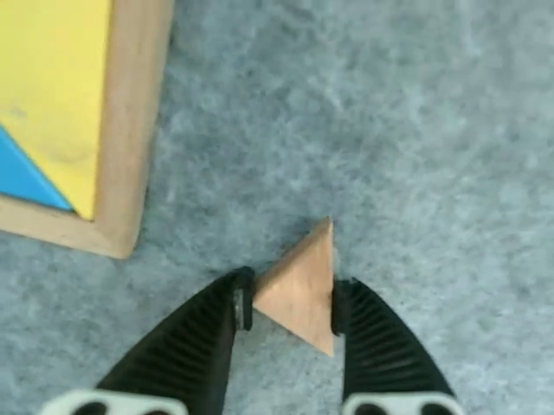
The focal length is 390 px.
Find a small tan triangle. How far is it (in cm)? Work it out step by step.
Position in the image: (303, 277)
Edge pixels: (255, 286), (332, 286)
Span in the image = 332 − 255 = 77 px
Real span ≈ 2.1 cm
Distance from the camera = focal length × real span / span in the image = 390 × 2.1 / 77 = 10.6 cm
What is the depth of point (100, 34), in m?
0.08
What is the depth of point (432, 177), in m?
0.10
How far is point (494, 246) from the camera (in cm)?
10.5
